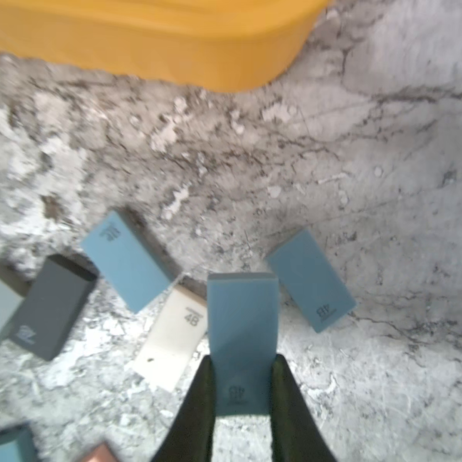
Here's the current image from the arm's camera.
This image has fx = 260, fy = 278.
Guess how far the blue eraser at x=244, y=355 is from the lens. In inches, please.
3.4 in

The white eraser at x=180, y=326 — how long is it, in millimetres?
48 mm

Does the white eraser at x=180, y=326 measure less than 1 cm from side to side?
No

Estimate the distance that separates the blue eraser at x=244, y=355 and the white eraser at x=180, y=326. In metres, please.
0.057 m

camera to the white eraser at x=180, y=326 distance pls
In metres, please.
0.131 m

